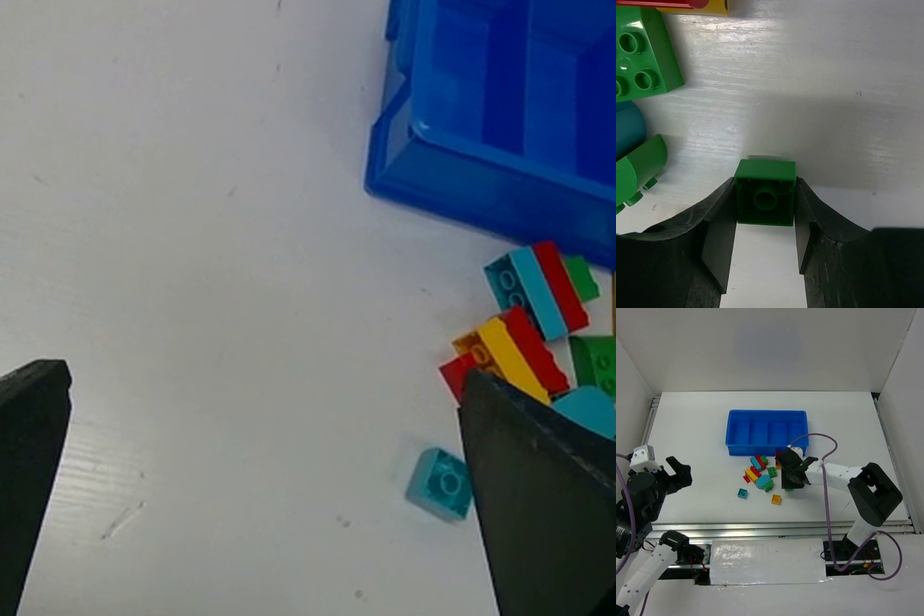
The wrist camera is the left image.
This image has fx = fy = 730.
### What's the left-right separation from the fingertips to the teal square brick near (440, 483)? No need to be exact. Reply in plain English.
Estimate: 9 cm right.

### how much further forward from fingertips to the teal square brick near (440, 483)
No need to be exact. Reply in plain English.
10 cm forward.

